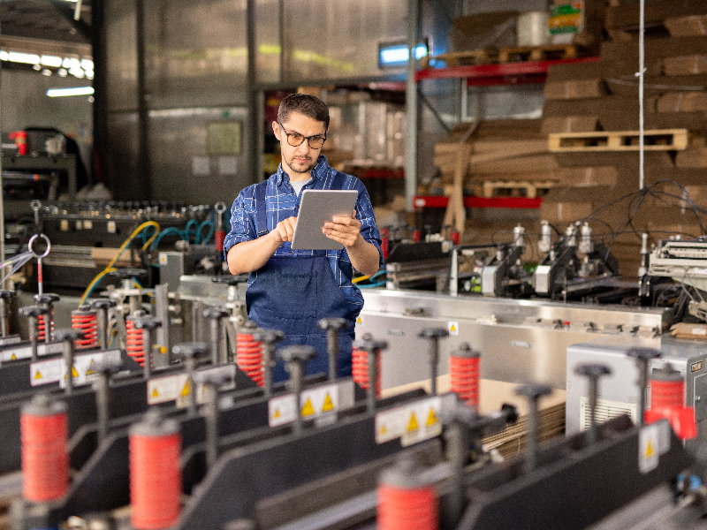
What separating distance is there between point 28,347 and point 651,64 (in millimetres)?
4481

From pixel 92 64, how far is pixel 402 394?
362 inches

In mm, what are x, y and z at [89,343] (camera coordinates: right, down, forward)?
(-801, 238, 2469)

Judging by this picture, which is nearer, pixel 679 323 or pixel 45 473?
pixel 45 473

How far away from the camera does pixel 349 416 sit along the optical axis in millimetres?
1456

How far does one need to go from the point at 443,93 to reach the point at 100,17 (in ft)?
14.9

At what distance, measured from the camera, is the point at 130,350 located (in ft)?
7.39

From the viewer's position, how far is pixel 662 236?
4.97 metres

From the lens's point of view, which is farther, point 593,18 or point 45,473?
point 593,18

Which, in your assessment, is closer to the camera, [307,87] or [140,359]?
[140,359]

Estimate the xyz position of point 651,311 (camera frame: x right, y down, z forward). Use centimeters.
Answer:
(117, 18, 319)

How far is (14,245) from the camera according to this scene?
6.66 metres

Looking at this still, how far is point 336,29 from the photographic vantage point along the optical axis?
26.2 feet

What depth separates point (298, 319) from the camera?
2402 millimetres

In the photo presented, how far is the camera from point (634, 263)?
525 cm

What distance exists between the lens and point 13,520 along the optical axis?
1.13 m

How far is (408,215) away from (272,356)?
5.34m

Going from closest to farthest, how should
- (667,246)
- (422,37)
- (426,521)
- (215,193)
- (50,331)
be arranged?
(426,521) → (50,331) → (667,246) → (422,37) → (215,193)

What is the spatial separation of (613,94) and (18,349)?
4.53m

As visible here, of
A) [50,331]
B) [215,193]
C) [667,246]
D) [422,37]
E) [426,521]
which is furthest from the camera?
[215,193]

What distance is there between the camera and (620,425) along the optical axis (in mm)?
1516

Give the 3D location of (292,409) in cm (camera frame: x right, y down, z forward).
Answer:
(-11, 26, 146)

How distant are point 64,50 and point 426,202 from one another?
6574 mm
